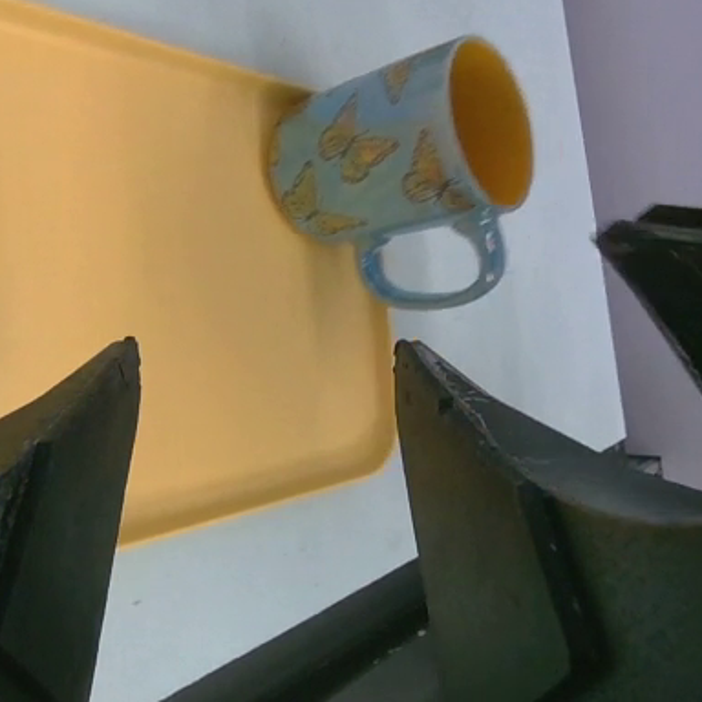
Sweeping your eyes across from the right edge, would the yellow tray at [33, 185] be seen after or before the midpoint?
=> After.
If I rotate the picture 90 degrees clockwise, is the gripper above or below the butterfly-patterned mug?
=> Above.
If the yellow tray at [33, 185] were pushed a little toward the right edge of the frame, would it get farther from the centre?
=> No.
